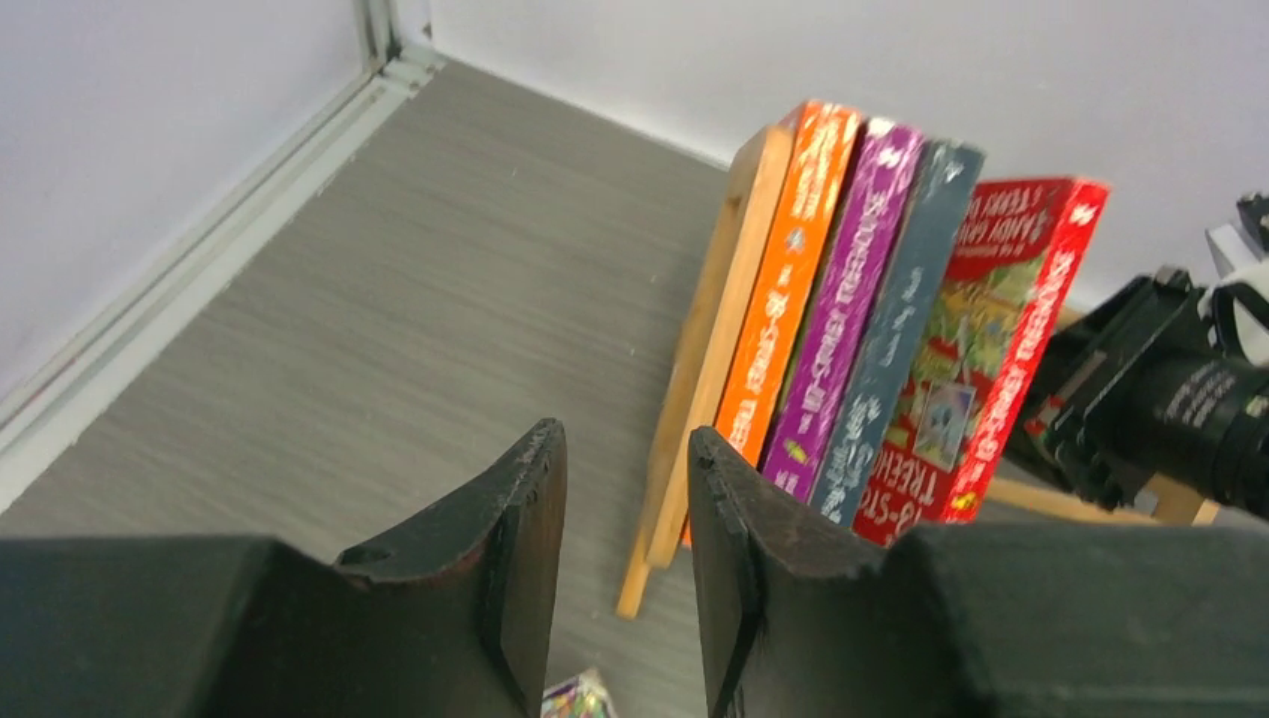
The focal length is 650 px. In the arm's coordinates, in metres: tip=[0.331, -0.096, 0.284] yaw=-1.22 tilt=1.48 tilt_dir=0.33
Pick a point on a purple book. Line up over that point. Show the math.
Purple book: pixel (874, 201)
Going straight down, the gripper lands at: (537, 655)
Gap right in the image ≈ 0.106 m
Gap up in the image ≈ 0.130 m
Image right, in the arm's axes = (cos(yaw), sin(yaw)) = (cos(-1.22), sin(-1.22)) = (0.344, -0.939)
Image up, in the arm's axes = (-sin(yaw), cos(yaw)) = (0.939, 0.344)
Move = gap right × image right + gap up × image up = 0.106 × (0.344, -0.939) + 0.130 × (0.939, 0.344) = (0.159, -0.055) m
Goal = tip + move = (0.331, -0.096) + (0.159, -0.055) = (0.490, -0.151) m
Length of the move = √(0.159² + (-0.055)²) = 0.168 m
Lined up before moving (within 0.02 m)? 0.168 ≥ 0.02, so no
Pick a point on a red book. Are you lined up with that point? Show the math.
Red book: pixel (1024, 235)
Going straight down, the gripper lands at: (537, 655)
Gap right in the image ≈ 0.179 m
Gap up in the image ≈ 0.131 m
Image right, in the arm's axes = (cos(yaw), sin(yaw)) = (cos(-1.22), sin(-1.22)) = (0.344, -0.939)
Image up, in the arm's axes = (-sin(yaw), cos(yaw)) = (0.939, 0.344)
Move = gap right × image right + gap up × image up = 0.179 × (0.344, -0.939) + 0.131 × (0.939, 0.344) = (0.185, -0.123) m
Goal = tip + move = (0.331, -0.096) + (0.185, -0.123) = (0.516, -0.219) m
Length of the move = √(0.185² + (-0.123)²) = 0.222 m
Lined up (within 0.02 m)? 0.222 ≥ 0.02, so no
